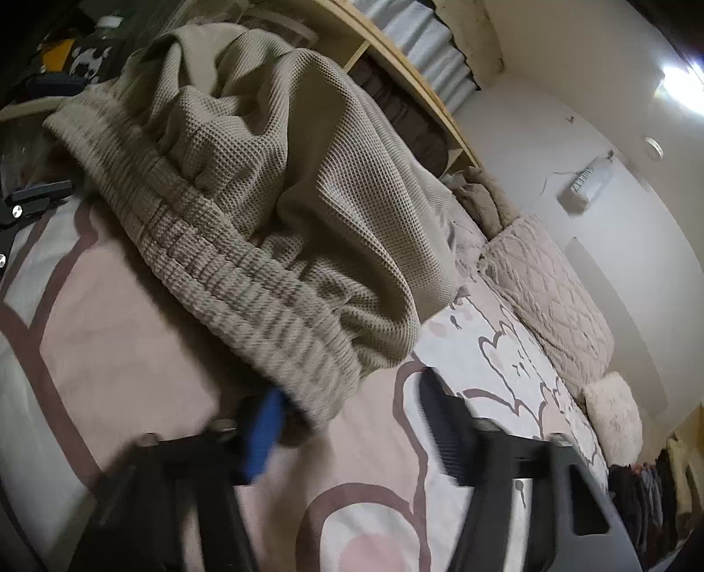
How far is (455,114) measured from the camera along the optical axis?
112.6cm

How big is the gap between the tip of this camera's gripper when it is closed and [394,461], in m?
0.07

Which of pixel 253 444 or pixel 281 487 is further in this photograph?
pixel 281 487

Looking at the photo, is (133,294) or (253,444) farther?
(133,294)

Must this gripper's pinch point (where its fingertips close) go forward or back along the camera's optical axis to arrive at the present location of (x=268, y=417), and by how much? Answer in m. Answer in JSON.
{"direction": "back", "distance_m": 0.046}

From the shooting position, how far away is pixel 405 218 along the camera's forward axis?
133 mm

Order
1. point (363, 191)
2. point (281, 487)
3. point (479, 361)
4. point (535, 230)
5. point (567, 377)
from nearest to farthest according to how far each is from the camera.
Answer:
point (281, 487) < point (363, 191) < point (479, 361) < point (567, 377) < point (535, 230)

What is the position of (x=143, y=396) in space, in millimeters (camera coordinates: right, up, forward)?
(-85, -38, 80)

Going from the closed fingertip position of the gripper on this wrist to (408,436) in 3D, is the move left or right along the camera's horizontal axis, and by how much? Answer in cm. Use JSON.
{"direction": "right", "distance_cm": 3.7}

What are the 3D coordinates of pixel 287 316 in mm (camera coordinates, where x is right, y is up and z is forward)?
(-28, -6, 110)

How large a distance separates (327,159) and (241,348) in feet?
0.30

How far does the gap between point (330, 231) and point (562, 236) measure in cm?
131.2

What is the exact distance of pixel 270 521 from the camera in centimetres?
7.9

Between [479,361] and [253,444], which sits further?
[479,361]

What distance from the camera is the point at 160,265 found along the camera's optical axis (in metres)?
0.10

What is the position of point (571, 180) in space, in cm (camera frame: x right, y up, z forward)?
(102.2, 57.4, 86.9)

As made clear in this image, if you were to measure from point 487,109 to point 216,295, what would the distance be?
5.101 ft

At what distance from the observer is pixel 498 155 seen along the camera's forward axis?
3.482 feet

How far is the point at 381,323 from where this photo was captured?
13.7cm

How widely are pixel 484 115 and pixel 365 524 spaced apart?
1581 mm

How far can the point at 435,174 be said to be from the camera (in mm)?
914

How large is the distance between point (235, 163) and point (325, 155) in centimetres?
4.2

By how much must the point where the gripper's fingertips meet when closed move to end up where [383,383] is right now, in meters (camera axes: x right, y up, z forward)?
(0.021, -0.024, 0.066)

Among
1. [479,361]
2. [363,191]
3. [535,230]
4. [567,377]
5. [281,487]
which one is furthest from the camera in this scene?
[535,230]

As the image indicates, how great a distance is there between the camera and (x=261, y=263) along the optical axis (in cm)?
10.7

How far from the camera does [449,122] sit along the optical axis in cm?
69.3

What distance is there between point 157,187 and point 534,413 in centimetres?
53.3
